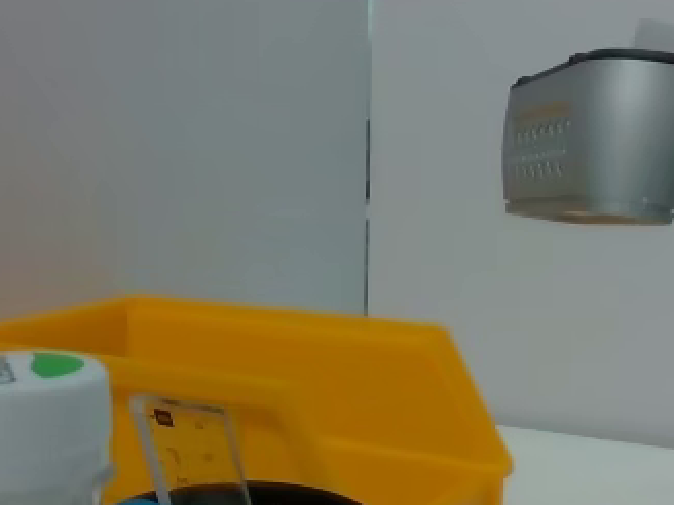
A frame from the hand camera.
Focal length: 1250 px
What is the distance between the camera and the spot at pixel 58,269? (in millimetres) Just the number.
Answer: 611
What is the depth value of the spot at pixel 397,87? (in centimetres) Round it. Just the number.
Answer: 89
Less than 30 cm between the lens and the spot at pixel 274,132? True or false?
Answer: false
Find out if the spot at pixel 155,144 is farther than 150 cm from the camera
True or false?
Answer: false
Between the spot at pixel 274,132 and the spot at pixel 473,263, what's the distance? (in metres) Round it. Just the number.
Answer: 0.19
